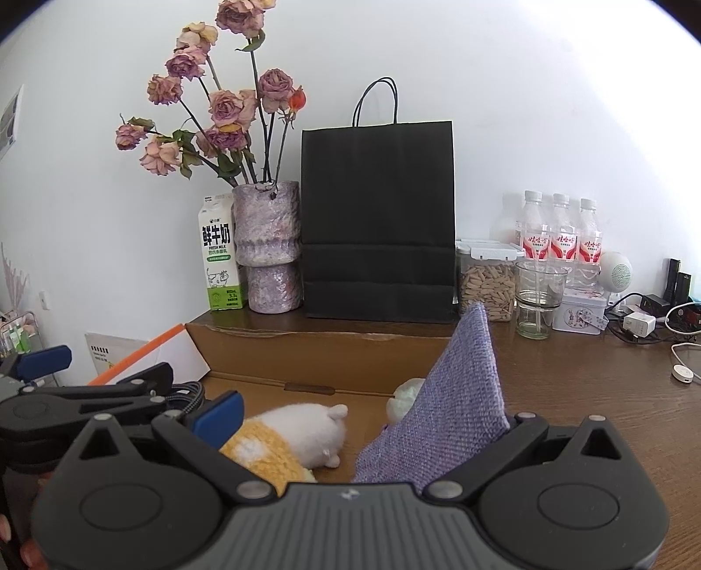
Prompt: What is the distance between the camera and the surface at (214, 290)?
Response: 62.1 centimeters.

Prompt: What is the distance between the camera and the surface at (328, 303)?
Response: 56.1 centimeters.

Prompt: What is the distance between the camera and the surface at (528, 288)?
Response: 45.0 centimeters.

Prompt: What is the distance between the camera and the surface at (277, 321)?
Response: 57.0 centimeters.

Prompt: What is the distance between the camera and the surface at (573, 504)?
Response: 4.3 centimeters.

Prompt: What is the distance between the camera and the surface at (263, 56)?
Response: 51.6 centimeters.

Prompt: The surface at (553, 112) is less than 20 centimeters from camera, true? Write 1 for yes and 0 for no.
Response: 0

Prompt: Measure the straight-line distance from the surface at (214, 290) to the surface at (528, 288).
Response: 57.6 centimeters.

